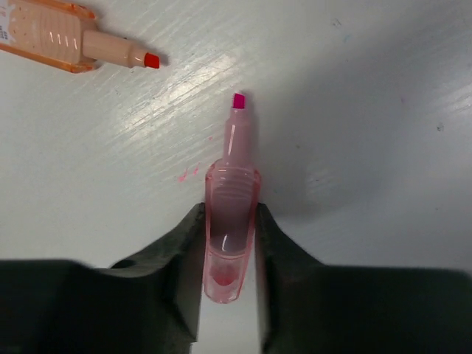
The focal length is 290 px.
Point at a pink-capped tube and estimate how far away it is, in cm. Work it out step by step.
Location: (231, 180)
Endpoints: (206, 197), (257, 199)
Apparent span = sqrt((257 - 206)^2 + (199 - 197)^2) = 51 px
Actual span ≈ 2.6 cm
Depth = focal length * actual span / apparent span = 290 * 2.6 / 51 = 14.8 cm
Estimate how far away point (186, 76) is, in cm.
12.7
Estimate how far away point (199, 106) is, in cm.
13.1
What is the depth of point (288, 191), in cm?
14.2
